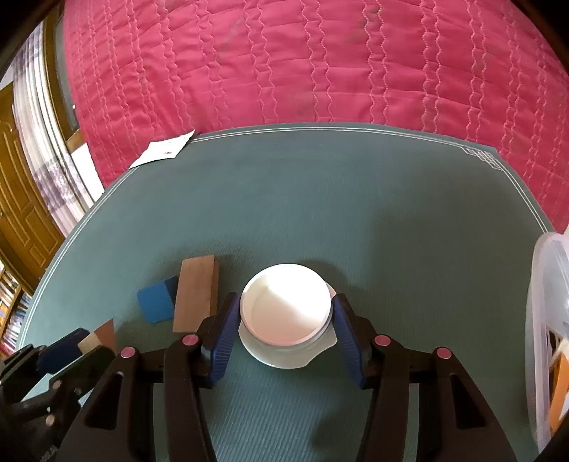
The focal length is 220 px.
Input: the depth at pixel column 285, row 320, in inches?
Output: roughly 4.3 inches
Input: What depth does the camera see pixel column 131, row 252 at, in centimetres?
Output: roughly 19.4 centimetres
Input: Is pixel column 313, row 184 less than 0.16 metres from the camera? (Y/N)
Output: N
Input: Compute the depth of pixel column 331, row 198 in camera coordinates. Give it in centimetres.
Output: roughly 20.3 centimetres
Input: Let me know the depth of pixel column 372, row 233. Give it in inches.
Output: roughly 6.6 inches
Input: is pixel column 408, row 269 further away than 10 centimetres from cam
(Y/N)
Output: Y
